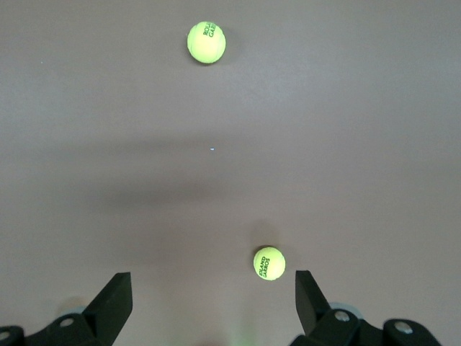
How far does the TCP still need to travel forward to reach the level of the tennis ball @ (205, 37)? Measure in millimetres. Answer: 343 mm
how much to nudge the hand left or right for the tennis ball @ (205, 37)
Measure in millimetres. Answer: left: 31 mm
